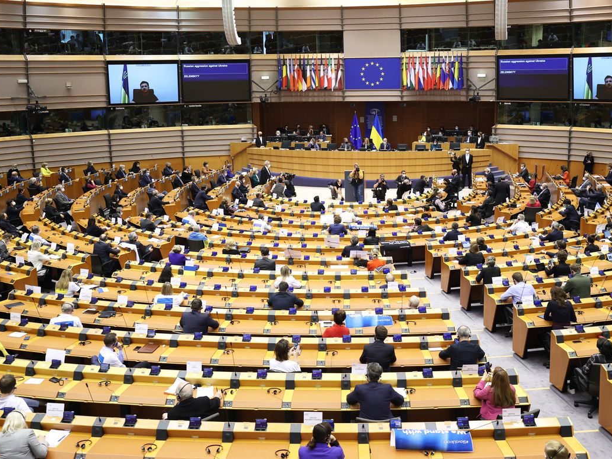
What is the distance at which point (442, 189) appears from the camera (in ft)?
86.2

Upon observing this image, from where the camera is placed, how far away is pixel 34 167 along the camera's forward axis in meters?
32.7

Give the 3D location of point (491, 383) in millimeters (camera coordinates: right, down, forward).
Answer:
(2523, 2098, 8704)

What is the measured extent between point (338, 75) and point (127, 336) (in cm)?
2695

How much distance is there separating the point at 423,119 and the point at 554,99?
8.54 metres

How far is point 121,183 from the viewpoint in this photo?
2968 cm

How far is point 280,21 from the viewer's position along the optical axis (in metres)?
35.9

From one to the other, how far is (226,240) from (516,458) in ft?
39.8

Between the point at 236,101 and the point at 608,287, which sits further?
the point at 236,101

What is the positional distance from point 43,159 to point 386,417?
28666 mm

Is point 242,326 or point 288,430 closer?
point 288,430

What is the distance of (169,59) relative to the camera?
3526cm

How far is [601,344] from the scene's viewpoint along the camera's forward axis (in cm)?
993

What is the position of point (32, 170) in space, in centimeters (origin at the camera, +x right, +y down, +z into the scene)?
(-1354, -290, 3250)

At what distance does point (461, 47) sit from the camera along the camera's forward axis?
114 ft

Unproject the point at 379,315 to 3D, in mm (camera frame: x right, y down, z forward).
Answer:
(1398, 1619, 12157)

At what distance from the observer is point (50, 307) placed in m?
13.5

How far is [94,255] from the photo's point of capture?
17.1 m

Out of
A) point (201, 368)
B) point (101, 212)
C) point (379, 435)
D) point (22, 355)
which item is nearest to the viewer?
point (379, 435)

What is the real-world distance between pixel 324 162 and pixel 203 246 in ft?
49.0

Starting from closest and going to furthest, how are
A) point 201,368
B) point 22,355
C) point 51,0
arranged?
point 201,368, point 22,355, point 51,0

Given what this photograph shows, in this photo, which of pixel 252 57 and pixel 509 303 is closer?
pixel 509 303

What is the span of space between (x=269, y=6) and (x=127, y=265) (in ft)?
76.7
